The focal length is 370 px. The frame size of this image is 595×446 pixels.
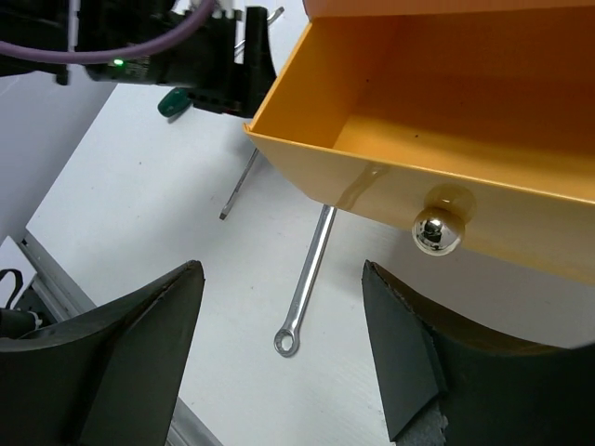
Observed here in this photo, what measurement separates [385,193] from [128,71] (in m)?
0.228

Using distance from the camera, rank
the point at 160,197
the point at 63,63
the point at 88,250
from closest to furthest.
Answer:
1. the point at 63,63
2. the point at 160,197
3. the point at 88,250

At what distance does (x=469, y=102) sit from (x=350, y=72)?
0.262 ft

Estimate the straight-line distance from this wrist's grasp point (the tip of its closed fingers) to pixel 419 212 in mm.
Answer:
77

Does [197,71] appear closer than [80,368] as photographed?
No

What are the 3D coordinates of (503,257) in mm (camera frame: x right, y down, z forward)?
(103, 15, 181)

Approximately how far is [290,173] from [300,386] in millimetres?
191

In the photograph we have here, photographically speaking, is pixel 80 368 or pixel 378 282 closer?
pixel 80 368

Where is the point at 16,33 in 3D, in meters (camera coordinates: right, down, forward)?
(-0.180, -0.124, 0.231)

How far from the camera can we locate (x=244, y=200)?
0.432m

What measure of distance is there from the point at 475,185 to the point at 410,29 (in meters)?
0.192

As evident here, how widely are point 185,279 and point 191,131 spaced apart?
0.467 m

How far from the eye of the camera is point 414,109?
24.1 centimetres

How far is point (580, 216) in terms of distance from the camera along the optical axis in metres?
0.119

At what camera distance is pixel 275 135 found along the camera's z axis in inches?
8.41

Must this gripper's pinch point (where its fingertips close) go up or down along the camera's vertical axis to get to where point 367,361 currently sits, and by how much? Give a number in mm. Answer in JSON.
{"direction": "down", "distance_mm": 91}

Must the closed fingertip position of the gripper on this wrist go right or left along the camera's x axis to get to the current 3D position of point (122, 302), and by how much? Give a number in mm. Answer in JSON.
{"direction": "left", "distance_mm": 41}

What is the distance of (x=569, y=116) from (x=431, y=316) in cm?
17.3

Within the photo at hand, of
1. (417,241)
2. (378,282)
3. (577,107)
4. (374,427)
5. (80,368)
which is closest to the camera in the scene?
(80,368)

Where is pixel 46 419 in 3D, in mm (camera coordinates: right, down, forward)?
(-42, 32, 61)

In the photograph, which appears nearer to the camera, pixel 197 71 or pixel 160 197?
pixel 197 71

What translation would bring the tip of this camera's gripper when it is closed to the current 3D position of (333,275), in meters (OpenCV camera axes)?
(0.039, 0.027, 0.188)

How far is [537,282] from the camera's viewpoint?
0.255m

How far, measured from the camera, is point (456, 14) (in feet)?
0.832

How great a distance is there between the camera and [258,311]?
36.2 centimetres

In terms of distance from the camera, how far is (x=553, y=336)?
0.239m

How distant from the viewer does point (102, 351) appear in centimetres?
7.3
